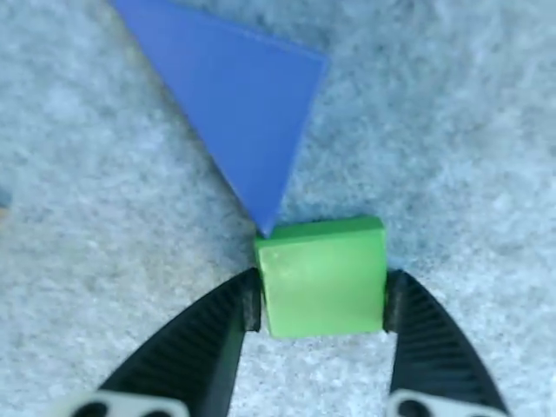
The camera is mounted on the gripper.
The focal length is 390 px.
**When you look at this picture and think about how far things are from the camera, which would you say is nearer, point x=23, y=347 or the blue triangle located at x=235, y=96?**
blue triangle located at x=235, y=96

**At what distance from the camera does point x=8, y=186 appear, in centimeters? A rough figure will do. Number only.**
11

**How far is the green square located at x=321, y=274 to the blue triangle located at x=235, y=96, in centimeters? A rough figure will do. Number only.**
5

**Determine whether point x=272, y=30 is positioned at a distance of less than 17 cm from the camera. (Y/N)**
Y

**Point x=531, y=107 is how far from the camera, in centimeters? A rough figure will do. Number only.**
10

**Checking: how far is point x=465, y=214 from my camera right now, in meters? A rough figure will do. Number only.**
0.11

